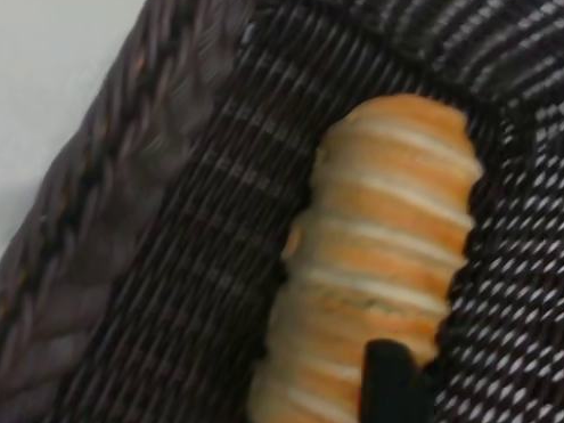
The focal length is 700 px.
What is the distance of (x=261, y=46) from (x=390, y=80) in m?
0.063

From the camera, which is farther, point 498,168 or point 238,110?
point 498,168

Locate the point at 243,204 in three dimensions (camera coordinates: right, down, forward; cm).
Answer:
(-1.7, -0.3, 30.9)

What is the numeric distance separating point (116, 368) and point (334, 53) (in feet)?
0.558

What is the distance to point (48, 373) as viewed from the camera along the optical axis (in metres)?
0.246

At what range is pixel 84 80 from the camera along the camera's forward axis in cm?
28.3

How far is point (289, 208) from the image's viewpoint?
0.314 metres

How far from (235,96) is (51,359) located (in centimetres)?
13.8

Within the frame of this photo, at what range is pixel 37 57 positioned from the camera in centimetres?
27.9

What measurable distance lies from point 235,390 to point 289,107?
12.8cm

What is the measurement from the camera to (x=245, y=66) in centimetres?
31.1

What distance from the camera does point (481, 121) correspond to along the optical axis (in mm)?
351

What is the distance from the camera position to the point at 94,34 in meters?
0.285

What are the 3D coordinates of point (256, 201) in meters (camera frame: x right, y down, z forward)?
(-0.011, -0.005, 0.310)

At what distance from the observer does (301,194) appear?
1.034 feet

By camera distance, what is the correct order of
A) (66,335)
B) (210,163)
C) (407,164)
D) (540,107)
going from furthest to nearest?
(540,107) > (210,163) > (407,164) > (66,335)

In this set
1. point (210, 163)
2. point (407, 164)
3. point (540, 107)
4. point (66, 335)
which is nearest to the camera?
point (66, 335)

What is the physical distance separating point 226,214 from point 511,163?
14.7 centimetres

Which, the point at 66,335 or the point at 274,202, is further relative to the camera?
the point at 274,202

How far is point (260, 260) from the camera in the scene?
309 millimetres

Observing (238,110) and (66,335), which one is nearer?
(66,335)

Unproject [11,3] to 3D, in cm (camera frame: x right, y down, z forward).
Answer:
(-10.6, -8.2, 27.7)

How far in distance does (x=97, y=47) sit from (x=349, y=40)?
0.373 feet
